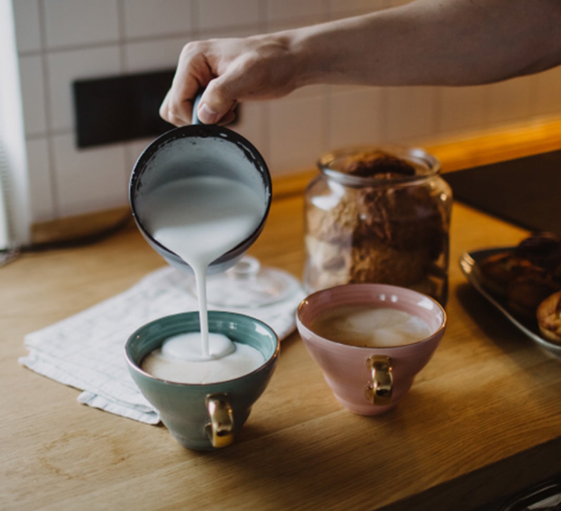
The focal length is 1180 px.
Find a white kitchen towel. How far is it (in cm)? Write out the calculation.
Pixel: (109, 334)
Opposite edges: (21, 363), (299, 289)
Span in pixels = √((299 − 21)² + (363 − 289)²) = 288 px
Actual span ≈ 23.9 cm
Distance = focal length × actual span ÷ span in pixels = 1180 × 23.9 ÷ 288 = 97.9 cm
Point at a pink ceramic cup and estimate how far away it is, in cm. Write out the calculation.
Pixel: (370, 364)
Opposite edges: (312, 357), (443, 332)
Span in pixels = √((443 − 312)² + (357 − 332)²) = 133 px
Actual span ≈ 9.8 cm
Distance = focal length × actual span ÷ span in pixels = 1180 × 9.8 ÷ 133 = 86.9 cm
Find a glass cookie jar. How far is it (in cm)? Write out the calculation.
Pixel: (379, 220)
Opposite edges: (304, 203), (448, 237)
Span in pixels = √((448 − 304)² + (237 − 203)²) = 148 px
Actual span ≈ 12.5 cm
Distance = focal length × actual span ÷ span in pixels = 1180 × 12.5 ÷ 148 = 99.7 cm
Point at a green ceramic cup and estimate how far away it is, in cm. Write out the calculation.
Pixel: (206, 400)
Opposite edges: (149, 401), (279, 349)
Span in pixels = √((279 − 149)² + (401 − 349)²) = 140 px
Actual span ≈ 9.7 cm
Distance = focal length × actual span ÷ span in pixels = 1180 × 9.7 ÷ 140 = 81.8 cm
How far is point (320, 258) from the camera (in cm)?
101.8
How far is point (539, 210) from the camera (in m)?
1.209
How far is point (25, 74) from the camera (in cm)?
113.0
